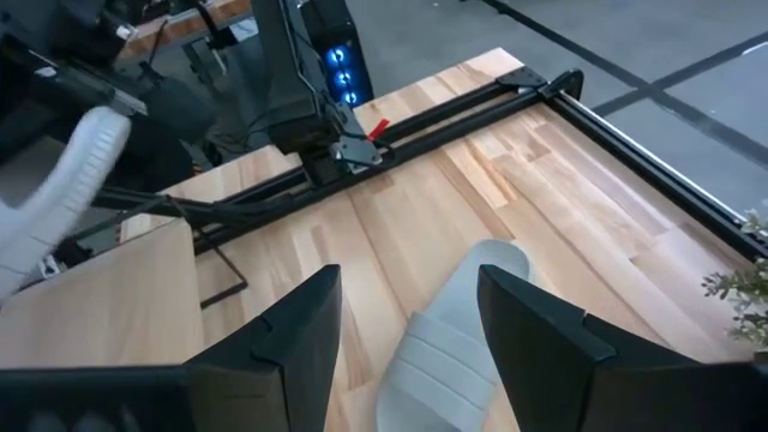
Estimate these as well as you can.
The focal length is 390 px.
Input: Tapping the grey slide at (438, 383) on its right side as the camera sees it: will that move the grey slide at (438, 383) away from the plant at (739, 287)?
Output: Yes.
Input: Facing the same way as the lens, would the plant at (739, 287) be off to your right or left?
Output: Right.
